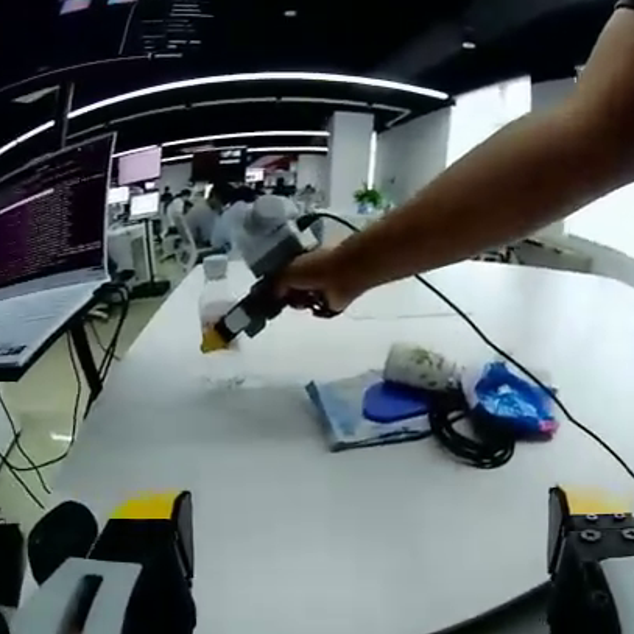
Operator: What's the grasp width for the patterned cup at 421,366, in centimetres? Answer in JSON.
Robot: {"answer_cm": 5.1}
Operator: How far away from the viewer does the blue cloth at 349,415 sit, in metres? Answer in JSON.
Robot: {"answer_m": 0.384}
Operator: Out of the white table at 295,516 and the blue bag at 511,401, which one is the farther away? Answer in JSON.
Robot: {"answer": "blue bag"}
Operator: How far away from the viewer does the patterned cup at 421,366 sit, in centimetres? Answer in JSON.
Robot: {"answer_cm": 40.1}
